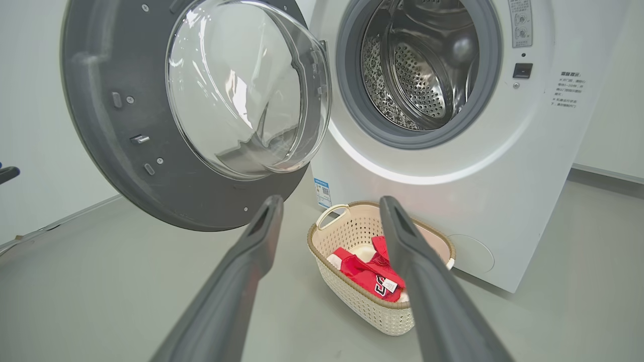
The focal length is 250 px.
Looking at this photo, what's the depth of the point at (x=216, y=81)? From where the picture was taken, the point at (x=216, y=81) is about 0.318 m away.
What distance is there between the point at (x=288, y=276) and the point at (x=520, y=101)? The estimated distance from the point at (x=520, y=101) to the point at (x=288, y=276) is 0.631 m.
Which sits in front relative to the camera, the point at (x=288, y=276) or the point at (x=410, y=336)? Looking at the point at (x=288, y=276) and the point at (x=410, y=336), what sits nearer the lens is the point at (x=410, y=336).
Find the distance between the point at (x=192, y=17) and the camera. Seen from the camera, the point at (x=192, y=17) lies at a depth of 0.299 m.
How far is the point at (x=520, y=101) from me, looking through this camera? The point at (x=520, y=101) appears at a camera distance of 0.372 m.
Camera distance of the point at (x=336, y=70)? From where the picture was taken, the point at (x=336, y=70) is about 0.567 m away.
